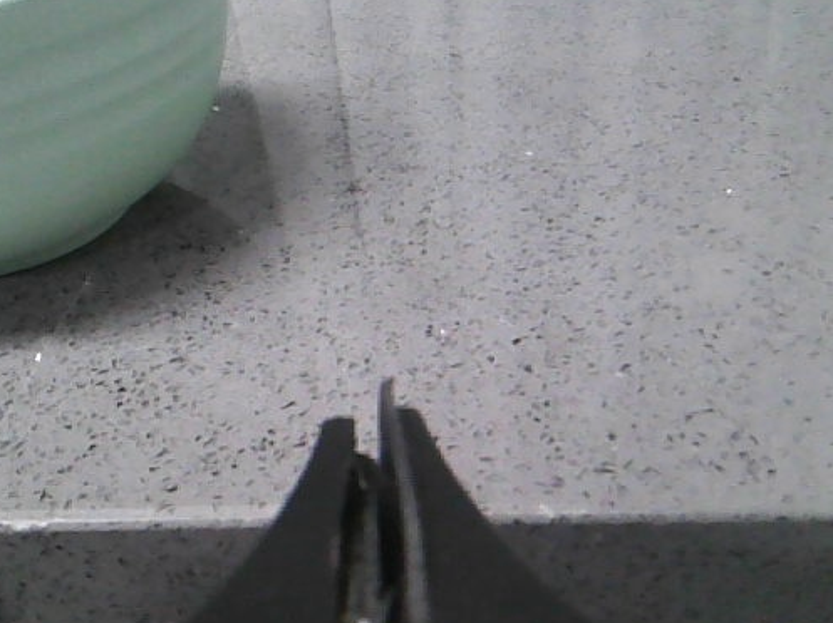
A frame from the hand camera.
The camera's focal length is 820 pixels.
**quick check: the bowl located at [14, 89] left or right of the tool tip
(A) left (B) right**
A

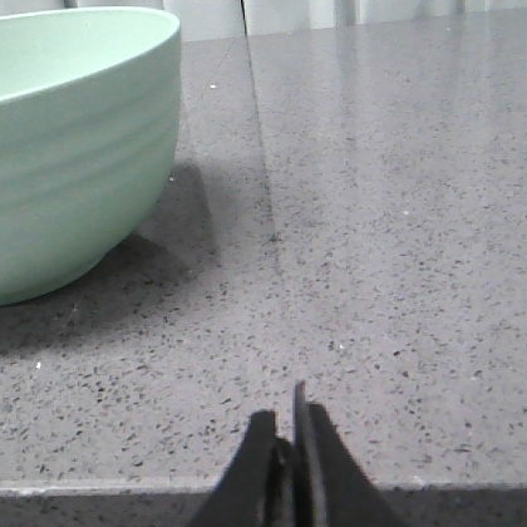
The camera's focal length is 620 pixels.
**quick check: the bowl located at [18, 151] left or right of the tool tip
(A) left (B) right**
A

